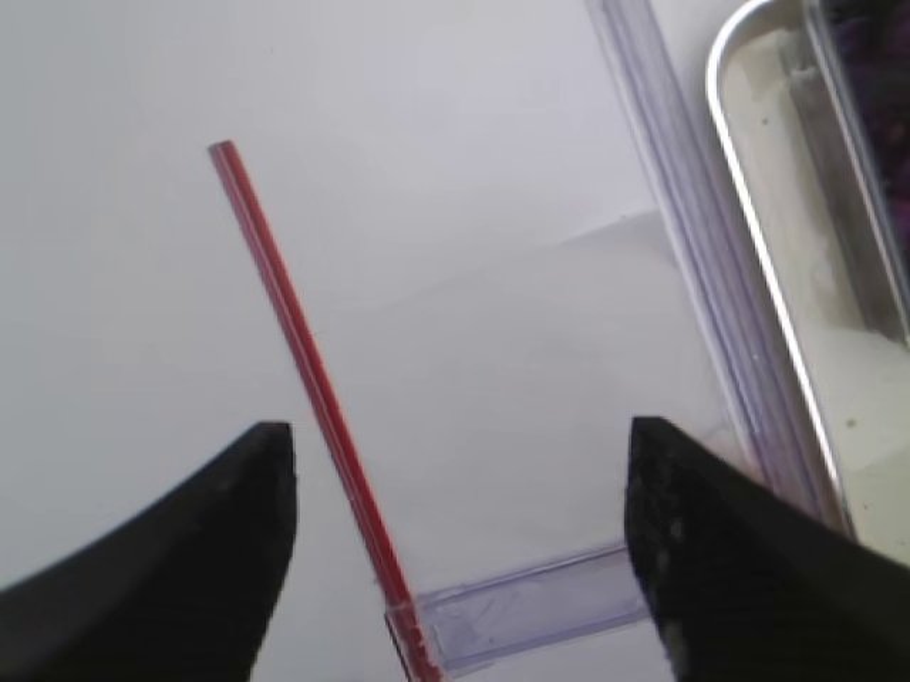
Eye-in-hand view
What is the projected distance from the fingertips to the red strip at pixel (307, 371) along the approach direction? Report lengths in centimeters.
Approximately 16.6 centimeters.
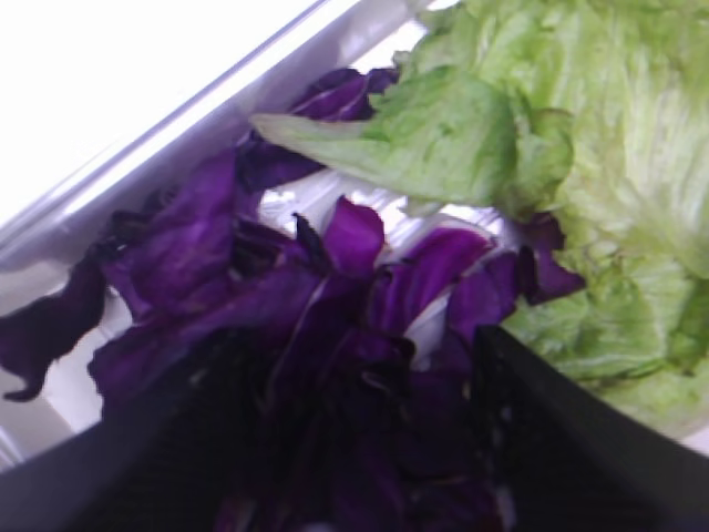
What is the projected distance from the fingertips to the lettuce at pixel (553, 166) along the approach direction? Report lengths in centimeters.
Approximately 0.8 centimeters.
